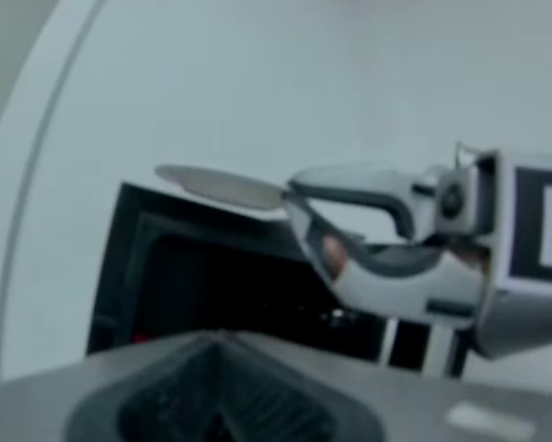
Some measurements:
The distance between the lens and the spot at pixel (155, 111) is 532 mm.
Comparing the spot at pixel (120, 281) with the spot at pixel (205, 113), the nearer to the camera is the spot at pixel (120, 281).
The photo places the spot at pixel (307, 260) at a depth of 286 mm.
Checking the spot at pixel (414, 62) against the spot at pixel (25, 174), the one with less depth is the spot at pixel (25, 174).
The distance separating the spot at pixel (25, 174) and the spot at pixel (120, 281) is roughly 448 mm.
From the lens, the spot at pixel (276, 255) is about 263 mm away.
